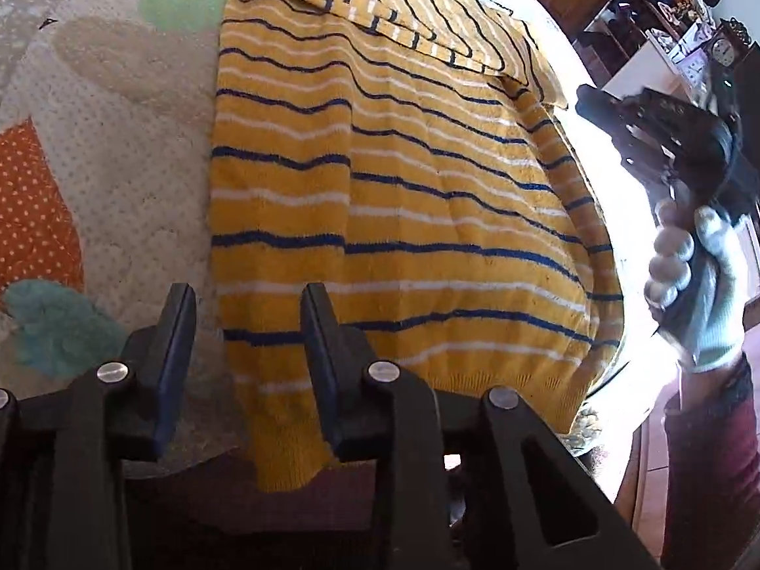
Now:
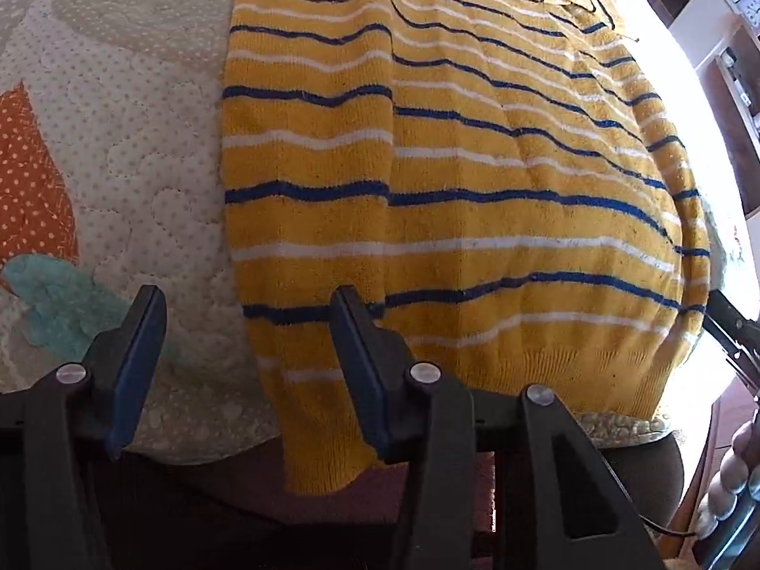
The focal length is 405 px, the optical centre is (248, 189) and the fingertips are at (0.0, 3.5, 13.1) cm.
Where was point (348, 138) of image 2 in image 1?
[314, 198]
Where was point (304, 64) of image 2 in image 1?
[280, 131]
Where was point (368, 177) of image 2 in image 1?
[329, 231]
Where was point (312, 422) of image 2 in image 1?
[279, 427]
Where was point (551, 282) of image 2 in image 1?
[472, 317]
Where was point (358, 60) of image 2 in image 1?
[323, 130]
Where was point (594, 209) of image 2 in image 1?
[511, 259]
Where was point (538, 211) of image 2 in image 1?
[463, 261]
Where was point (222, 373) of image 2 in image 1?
[195, 388]
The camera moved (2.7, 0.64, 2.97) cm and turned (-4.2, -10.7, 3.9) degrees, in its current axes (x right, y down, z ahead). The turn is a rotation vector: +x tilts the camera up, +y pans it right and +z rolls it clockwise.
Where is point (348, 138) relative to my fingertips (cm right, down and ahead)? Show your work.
In image 1: (314, 198)
Lens distortion: small
With the camera's turn undone = (314, 198) rotated by (4.2, 10.7, -3.9) degrees = (395, 161)
Disparity in x = 395 - 348 = 47 px
Pixels from centre = 395 - 248 = 147 px
Depth = (focal length * move right - pixels from centre * move ahead) / disparity = (405 * 2.7 - 147 * 2.97) / 47 = (1093.5 - 436.59) / 47 = 656.91 / 47 = 14.0 cm
Right of the camera ~ 3.6 cm
Down from the camera ~ -1.8 cm
From the fingertips = (right, down, depth) - fingertips = (3.6, -1.8, 14.0) - (0.0, 3.5, 13.1) = (3.6, -5.3, 0.9) cm
Between the fingers? no
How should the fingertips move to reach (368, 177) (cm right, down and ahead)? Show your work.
In image 1: (329, 231)
Lens distortion: small
With the camera's turn undone = (329, 231) rotated by (4.2, 10.7, -3.9) degrees = (413, 194)
Disparity in x = 413 - 368 = 45 px
Pixels from centre = 413 - 248 = 165 px
Depth = (focal length * move right - pixels from centre * move ahead) / disparity = (405 * 2.7 - 165 * 2.97) / 45 = (1093.5 - 490.05) / 45 = 603.45 / 45 = 13.4 cm
Right of the camera ~ 4.1 cm
Down from the camera ~ -0.4 cm
From the fingertips = (right, down, depth) - fingertips = (4.1, -0.4, 13.4) - (0.0, 3.5, 13.1) = (4.1, -3.9, 0.3) cm
Between the fingers? no
